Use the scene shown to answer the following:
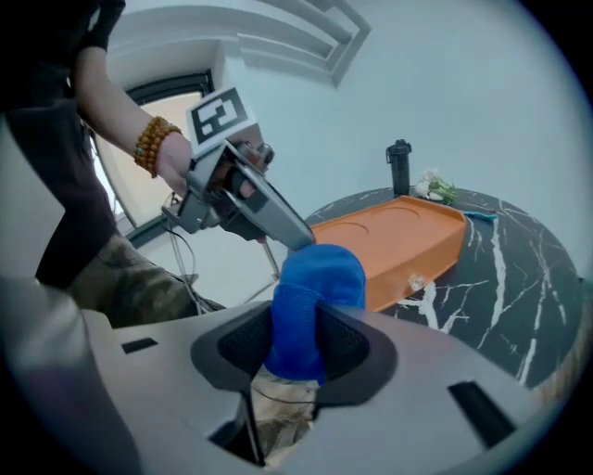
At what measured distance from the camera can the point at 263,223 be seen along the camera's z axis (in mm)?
127

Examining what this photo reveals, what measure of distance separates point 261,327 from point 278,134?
2.956 ft

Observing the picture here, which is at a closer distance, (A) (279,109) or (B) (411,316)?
(B) (411,316)

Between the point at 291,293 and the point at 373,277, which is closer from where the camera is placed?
the point at 291,293

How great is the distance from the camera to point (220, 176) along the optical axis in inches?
4.56

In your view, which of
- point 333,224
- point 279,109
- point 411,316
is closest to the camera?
point 411,316

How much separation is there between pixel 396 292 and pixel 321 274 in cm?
11.2

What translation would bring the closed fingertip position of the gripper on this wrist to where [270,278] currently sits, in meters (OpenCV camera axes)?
(-0.226, 0.326, 1.067)

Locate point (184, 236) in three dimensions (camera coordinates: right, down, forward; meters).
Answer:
(-0.708, 0.006, 0.746)

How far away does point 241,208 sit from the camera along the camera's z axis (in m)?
0.12

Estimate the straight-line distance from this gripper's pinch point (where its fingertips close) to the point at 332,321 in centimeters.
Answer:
3.9

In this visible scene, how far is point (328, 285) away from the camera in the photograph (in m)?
0.10

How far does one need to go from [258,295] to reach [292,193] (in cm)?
85.3

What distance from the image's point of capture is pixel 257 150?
147 millimetres

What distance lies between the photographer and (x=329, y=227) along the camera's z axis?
0.772 feet

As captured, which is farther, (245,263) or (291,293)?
(245,263)

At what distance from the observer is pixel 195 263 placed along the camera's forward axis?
802mm

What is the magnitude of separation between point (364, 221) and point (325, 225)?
0.07 m

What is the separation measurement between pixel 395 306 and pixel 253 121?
9.69 inches

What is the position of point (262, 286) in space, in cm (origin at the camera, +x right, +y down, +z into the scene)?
(-29.2, 43.5, 113.6)

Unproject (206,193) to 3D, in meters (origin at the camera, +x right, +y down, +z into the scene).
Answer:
(-0.082, -0.038, 0.111)

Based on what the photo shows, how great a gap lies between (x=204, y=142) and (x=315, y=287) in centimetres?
15.1

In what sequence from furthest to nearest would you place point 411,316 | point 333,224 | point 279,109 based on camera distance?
point 279,109, point 333,224, point 411,316

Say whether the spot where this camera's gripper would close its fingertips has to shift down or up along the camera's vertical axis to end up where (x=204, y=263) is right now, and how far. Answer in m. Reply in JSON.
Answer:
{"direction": "down", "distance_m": 0.136}

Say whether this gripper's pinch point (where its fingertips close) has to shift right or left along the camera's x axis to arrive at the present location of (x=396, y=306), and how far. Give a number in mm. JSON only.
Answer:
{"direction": "right", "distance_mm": 129}

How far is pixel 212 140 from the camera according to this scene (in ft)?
0.31

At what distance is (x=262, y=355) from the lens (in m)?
0.09
